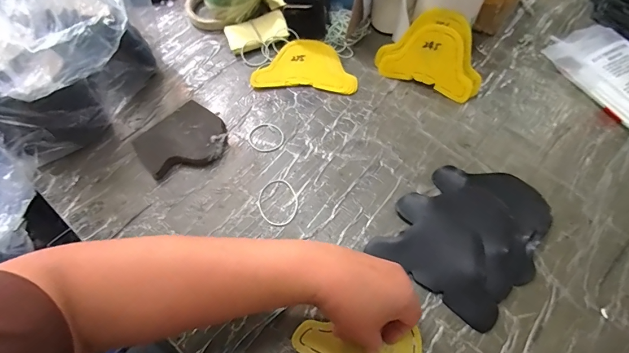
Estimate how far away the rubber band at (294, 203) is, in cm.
42.1
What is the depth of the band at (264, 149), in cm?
46.9
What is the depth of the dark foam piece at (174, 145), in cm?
45.5
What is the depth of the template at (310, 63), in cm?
52.0
